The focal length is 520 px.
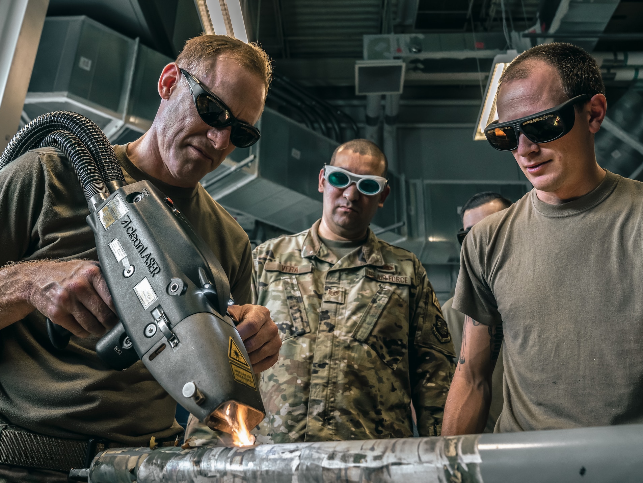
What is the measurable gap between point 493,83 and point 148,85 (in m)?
2.73

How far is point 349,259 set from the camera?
2.40 meters

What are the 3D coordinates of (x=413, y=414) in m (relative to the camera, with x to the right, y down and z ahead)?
(0.51, 0.96, 2.89)

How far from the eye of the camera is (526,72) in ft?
4.64

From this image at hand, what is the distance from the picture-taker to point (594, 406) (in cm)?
121

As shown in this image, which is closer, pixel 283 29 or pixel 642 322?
pixel 642 322

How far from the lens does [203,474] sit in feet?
2.14

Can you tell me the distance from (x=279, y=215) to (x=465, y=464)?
17.9ft

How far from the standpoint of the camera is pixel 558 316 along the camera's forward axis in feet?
4.30

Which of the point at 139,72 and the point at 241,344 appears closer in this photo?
the point at 241,344

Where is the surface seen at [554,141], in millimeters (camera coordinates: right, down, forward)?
(606, -260, 1348)

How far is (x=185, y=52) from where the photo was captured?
57.4 inches

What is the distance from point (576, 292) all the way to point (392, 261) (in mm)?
1171

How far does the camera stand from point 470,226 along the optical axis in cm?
312

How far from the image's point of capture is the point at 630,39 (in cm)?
538

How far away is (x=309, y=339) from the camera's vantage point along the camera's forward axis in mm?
2174

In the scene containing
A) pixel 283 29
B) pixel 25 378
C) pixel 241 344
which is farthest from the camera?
pixel 283 29

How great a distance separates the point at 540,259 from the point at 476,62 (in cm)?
445

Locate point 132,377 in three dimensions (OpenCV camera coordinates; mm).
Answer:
(-402, 288, 1110)

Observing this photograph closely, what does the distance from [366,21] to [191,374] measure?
20.5 ft

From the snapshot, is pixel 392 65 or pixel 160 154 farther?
pixel 392 65

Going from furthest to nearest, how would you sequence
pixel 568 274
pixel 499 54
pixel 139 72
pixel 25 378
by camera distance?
pixel 499 54 > pixel 139 72 > pixel 568 274 > pixel 25 378

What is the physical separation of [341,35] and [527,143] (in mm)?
5679
